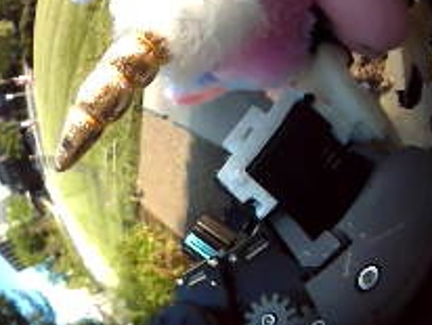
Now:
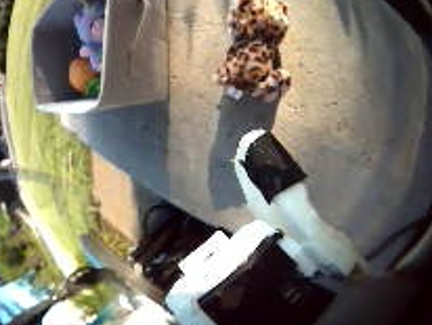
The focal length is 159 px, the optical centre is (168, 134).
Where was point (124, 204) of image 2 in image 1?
[173, 194]
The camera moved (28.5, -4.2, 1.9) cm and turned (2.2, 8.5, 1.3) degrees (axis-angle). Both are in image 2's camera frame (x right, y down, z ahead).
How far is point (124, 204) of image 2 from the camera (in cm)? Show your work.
Match in image 1: (173, 194)
Lens distortion: too large to triangulate
Estimated depth ≈ 151.1 cm
